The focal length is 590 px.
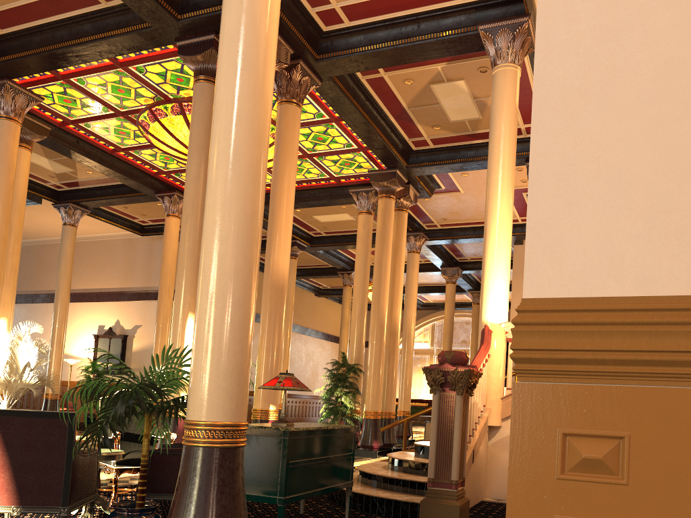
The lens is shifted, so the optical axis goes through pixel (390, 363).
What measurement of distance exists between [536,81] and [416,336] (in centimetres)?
2834

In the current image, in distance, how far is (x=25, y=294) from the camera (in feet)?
68.2

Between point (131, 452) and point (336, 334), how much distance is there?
23.5 m

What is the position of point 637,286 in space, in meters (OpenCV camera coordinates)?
(0.55, -0.17, 1.33)

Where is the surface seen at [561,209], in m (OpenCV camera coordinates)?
(0.40, -0.37, 1.41)

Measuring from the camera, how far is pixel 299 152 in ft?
39.4

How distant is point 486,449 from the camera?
7.05m

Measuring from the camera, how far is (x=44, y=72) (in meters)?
9.56

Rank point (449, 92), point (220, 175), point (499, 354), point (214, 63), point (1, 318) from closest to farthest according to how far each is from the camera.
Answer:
1. point (220, 175)
2. point (499, 354)
3. point (214, 63)
4. point (449, 92)
5. point (1, 318)

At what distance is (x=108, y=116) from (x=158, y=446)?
273 inches

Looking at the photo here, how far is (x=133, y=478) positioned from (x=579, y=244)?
279 inches

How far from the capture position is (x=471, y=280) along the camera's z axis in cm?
2299

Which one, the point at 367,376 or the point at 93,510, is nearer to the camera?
the point at 93,510

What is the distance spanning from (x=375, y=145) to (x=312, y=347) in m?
16.7

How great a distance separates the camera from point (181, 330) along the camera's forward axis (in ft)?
25.5

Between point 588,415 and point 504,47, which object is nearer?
point 588,415

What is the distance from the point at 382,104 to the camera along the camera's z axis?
10.1 m

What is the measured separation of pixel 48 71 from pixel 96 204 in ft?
20.5

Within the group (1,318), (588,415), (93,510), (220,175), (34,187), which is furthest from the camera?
(34,187)

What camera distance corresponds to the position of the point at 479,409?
6.70 meters

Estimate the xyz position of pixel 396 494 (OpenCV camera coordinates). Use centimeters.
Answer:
(7, 131, 588)

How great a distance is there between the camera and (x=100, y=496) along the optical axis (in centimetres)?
505

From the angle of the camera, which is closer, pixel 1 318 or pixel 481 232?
pixel 1 318
